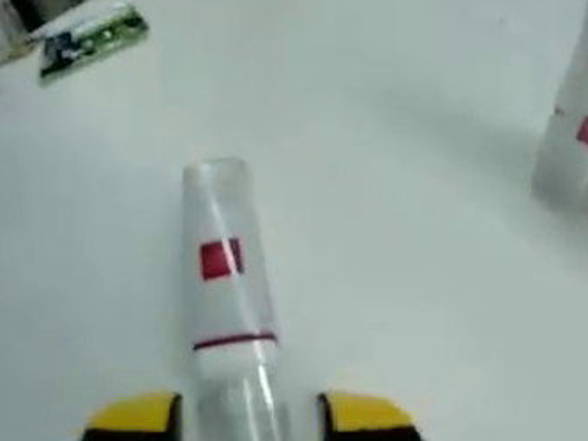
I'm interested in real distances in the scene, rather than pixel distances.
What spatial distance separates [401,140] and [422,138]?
0.043 feet

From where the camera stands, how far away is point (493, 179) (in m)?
0.18

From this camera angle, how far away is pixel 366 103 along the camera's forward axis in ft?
0.71

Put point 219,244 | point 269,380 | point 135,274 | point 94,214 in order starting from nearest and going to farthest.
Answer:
point 269,380
point 219,244
point 135,274
point 94,214

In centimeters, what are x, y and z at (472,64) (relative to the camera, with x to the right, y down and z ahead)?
(14.2, -12.1, 24.6)

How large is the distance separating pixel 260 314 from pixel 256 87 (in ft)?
0.54

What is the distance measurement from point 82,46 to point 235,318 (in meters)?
0.33

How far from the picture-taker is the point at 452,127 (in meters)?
0.20

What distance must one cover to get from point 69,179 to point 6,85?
223 mm

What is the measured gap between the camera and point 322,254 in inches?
6.14

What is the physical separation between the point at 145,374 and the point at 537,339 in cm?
16.3

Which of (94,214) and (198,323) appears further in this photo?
(94,214)

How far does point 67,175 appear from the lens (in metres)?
0.19

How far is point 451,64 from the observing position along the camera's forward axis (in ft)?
0.80

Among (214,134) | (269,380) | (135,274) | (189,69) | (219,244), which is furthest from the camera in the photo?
(189,69)

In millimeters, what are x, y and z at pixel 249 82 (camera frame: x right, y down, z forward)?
(-28, -92, 232)

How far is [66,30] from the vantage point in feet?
1.09

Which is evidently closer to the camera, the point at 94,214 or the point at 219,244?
the point at 219,244

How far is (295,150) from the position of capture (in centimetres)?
19.2

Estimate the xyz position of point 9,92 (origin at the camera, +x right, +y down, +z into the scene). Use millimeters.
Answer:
(-274, -131, 268)

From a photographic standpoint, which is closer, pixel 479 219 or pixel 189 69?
pixel 479 219

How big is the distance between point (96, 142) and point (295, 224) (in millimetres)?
142

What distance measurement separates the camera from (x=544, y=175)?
170mm
